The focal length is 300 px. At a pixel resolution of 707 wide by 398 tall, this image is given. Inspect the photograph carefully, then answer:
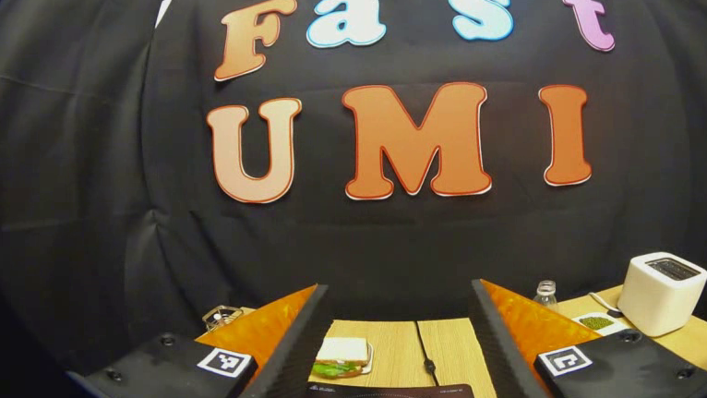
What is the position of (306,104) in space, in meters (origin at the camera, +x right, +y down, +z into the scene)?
(-0.117, -0.251, 0.662)

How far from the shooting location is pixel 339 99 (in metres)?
0.64

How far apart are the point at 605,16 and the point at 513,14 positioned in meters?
0.36

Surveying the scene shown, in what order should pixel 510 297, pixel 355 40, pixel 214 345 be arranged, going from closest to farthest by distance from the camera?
pixel 214 345, pixel 510 297, pixel 355 40

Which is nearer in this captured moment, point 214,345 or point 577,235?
point 214,345

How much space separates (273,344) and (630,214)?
0.86m

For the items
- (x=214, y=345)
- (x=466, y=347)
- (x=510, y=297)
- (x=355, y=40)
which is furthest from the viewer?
(x=355, y=40)

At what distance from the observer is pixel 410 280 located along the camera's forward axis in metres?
0.67

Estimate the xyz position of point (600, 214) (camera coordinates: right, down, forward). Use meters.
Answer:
(0.598, 0.077, 0.533)

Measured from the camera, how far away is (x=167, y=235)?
760 millimetres

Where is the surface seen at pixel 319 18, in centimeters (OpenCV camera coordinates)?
(-11.0, -53.9, 64.4)

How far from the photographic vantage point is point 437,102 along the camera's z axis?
0.59 meters

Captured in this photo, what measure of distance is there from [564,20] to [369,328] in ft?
3.48

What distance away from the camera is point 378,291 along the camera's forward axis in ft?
2.28

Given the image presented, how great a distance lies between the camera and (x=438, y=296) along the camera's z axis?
2.177ft

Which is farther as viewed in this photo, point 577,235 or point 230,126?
point 230,126

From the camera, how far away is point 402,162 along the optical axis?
62.5 cm

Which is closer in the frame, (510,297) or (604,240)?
(510,297)

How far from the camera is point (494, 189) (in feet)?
1.95

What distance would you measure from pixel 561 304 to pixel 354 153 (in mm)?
681

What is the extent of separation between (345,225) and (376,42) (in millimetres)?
511

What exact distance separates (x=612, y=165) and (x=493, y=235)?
14.96 inches

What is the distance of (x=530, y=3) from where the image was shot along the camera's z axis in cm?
51.0
